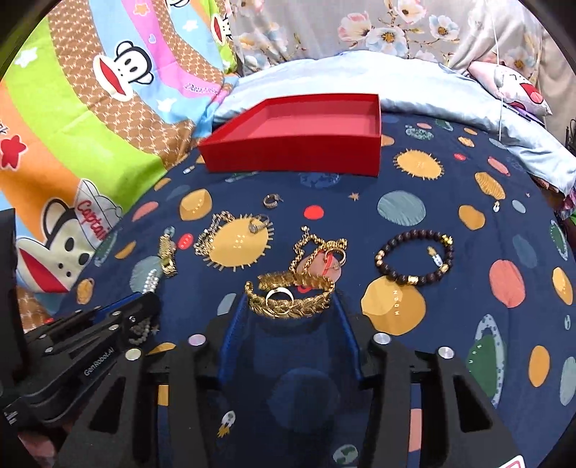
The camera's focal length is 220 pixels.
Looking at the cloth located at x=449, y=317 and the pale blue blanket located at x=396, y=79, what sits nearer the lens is the cloth.
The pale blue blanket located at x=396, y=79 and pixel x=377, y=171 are 582 millimetres apart.
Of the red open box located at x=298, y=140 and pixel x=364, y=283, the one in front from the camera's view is pixel x=364, y=283.
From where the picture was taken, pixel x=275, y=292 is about 160 millimetres away.
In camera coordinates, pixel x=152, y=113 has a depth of 393 millimetres.
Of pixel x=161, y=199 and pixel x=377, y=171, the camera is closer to pixel x=377, y=171.
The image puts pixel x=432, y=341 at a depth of 115 millimetres.
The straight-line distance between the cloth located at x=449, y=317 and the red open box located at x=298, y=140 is 221 millimetres.
